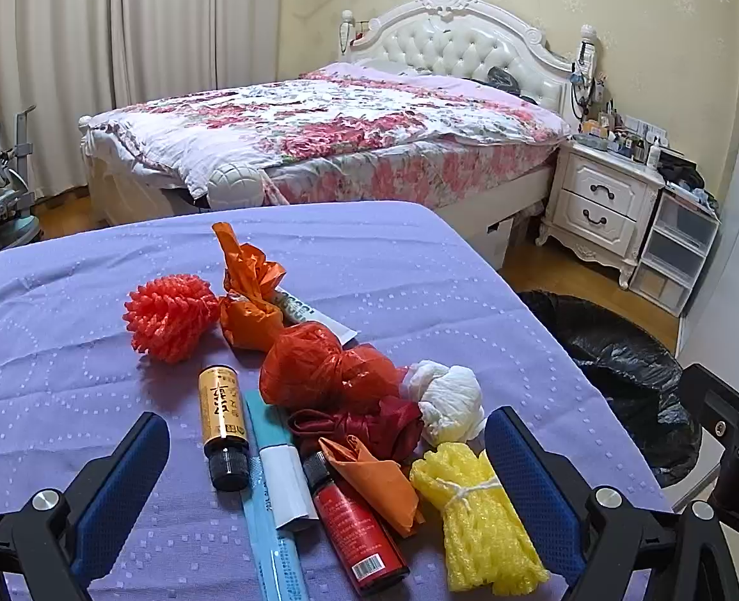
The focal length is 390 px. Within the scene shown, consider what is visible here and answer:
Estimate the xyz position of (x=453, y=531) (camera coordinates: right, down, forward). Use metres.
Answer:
(0.035, 0.089, 0.132)

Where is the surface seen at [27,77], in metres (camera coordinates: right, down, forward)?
(-2.124, -1.471, 1.463)

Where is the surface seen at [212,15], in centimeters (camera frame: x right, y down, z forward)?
(-110.6, -216.6, 219.6)

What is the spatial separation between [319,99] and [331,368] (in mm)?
1420

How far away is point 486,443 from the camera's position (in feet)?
0.372

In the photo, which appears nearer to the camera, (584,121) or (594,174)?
(594,174)

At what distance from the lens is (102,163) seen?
4.704 feet

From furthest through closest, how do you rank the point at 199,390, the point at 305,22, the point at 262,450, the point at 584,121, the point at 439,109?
the point at 305,22
the point at 584,121
the point at 439,109
the point at 199,390
the point at 262,450

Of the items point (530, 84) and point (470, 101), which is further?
point (530, 84)

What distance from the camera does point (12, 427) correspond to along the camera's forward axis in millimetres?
163

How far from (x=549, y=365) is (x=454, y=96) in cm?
177.3

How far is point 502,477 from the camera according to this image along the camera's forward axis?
0.328 ft

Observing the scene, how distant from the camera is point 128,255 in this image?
1.127 feet

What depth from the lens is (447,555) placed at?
5.07 inches

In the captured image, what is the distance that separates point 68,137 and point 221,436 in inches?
113.14

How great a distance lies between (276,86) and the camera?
1.851m

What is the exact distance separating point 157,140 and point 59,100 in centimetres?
202.3

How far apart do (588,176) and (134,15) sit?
9.597 ft

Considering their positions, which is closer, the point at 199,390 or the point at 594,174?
the point at 199,390

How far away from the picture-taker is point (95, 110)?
1.967 metres

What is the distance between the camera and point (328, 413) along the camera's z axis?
0.200m

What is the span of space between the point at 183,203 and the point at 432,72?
2.085m

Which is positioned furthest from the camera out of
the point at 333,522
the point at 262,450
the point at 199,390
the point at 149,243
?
the point at 149,243
